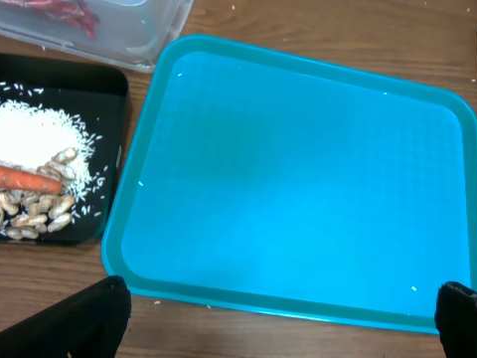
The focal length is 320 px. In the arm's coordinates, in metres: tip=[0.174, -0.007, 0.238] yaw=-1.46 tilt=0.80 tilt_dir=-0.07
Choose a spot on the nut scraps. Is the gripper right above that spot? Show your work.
Nut scraps: at (30, 208)
Spot straight below the gripper: (238, 290)
Gap right in the picture ≈ -0.205 m
Gap up in the picture ≈ 0.072 m
Picture right, in the arm's axes = (cos(yaw), sin(yaw)) = (cos(-1.46), sin(-1.46)) = (0.111, -0.994)
Picture up, in the arm's axes = (-sin(yaw), cos(yaw)) = (0.994, 0.111)
Move = gap right × picture right + gap up × picture up = -0.205 × (0.111, -0.994) + 0.072 × (0.994, 0.111) = (0.049, 0.212) m
New position = tip + move = (0.174, -0.007) + (0.049, 0.212) = (0.223, 0.205) m
Distance to move = √(0.049² + 0.212²) = 0.218 m
Lined up (within 0.02 m)? 0.218 ≥ 0.02, so no
